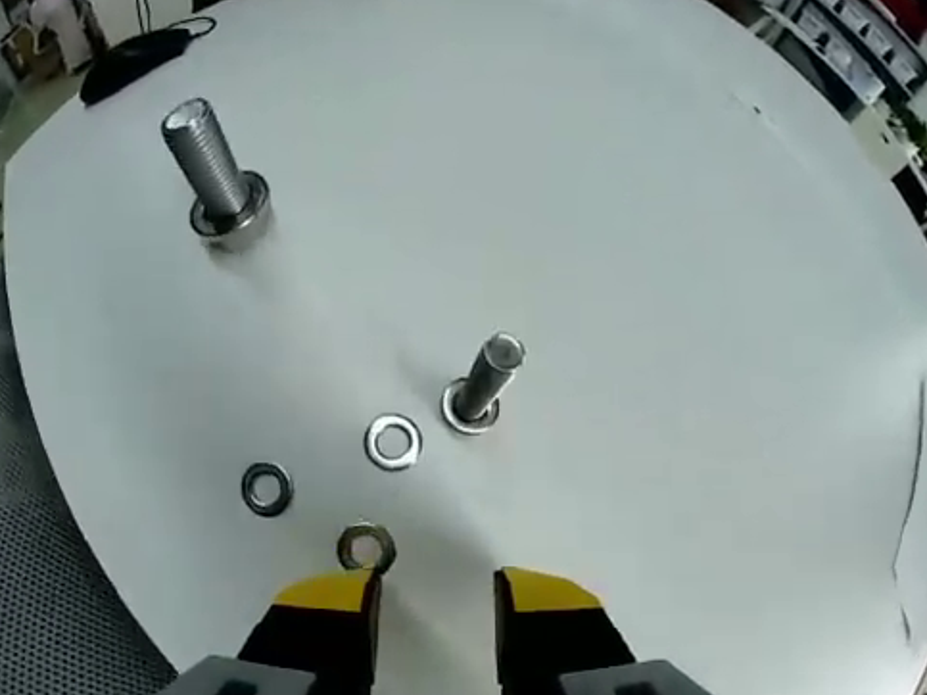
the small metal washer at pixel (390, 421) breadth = 0.7 inches
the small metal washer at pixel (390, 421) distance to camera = 5.4 inches
